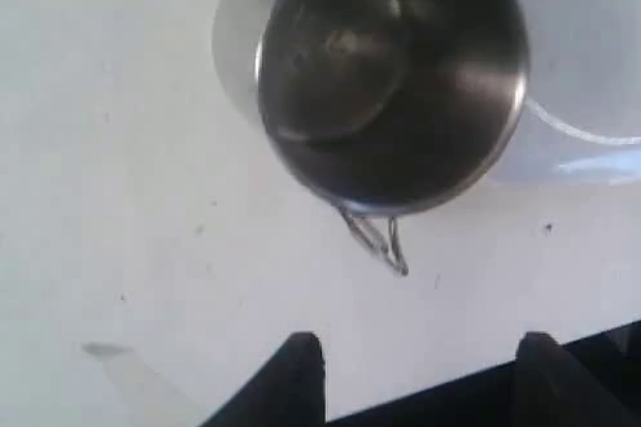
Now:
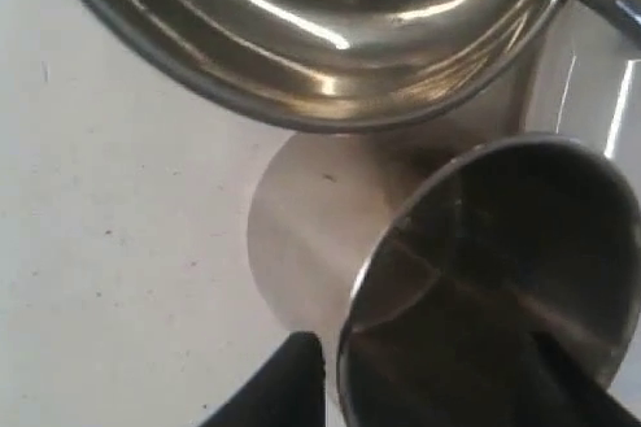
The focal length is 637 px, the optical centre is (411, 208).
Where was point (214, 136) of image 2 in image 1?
out of view
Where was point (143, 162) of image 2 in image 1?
[114, 1]
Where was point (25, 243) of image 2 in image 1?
[38, 75]
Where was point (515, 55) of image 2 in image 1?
out of view
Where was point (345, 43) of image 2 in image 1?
out of view
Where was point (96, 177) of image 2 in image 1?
[80, 16]
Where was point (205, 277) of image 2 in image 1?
[187, 96]
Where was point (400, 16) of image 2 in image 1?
out of view
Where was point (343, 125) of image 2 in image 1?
out of view
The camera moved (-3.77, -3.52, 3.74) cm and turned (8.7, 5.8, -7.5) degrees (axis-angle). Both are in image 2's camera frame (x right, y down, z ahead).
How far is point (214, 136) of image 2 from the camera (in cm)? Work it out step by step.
Same point in image 1: out of view, so can't triangulate
Depth ≈ 16.9 cm
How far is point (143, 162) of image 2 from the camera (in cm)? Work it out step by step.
Same point in image 1: (114, 1)
Lens distortion: small
Corrected for the turn = (114, 1) rotated by (-8.7, -5.8, 7.5) degrees = (70, 55)
Shift in y = 55 - 162 = -107 px
Pixels from centre = 55 - 208 = -153 px
Depth = (focal length × move down - pixels from centre × move ahead) / shift = (637 × (-3.52) - (-153) × 3.74) / (-107) = (-2242.24 - (-572.22)) / (-107) = -1670.02 / (-107) = 15.6 cm
